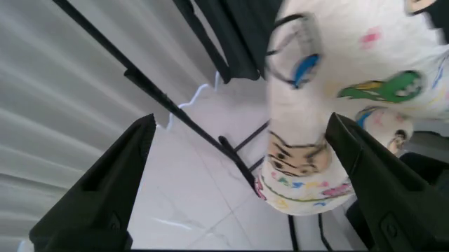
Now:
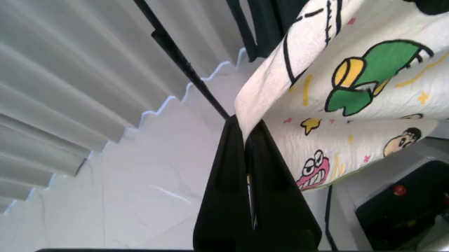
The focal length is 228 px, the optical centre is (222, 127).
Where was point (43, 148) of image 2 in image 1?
[29, 197]
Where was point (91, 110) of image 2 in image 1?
[76, 151]
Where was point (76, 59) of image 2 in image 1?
[55, 103]
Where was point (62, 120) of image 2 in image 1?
[46, 165]
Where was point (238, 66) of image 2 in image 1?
[216, 88]
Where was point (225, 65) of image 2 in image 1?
[204, 88]
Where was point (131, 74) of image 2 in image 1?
[112, 110]
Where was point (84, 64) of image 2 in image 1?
[64, 106]
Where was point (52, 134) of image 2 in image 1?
[38, 182]
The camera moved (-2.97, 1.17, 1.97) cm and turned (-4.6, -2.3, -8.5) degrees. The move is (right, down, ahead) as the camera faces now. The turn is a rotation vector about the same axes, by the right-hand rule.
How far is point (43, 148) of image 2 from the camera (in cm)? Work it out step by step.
In image 1: (29, 197)
Lens distortion: small
With the camera's turn undone = (29, 197) rotated by (4.6, 2.3, 8.5) degrees = (41, 149)
Parallax in x = 41 - 43 = -2 px, too small to triangulate
Depth ≈ 139.1 cm
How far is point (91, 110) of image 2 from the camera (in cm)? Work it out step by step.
In image 1: (76, 151)
Lens distortion: small
With the camera's turn undone = (76, 151) rotated by (4.6, 2.3, 8.5) degrees = (88, 112)
Parallax in x = 88 - 91 = -3 px, too small to triangulate
Depth ≈ 135.2 cm
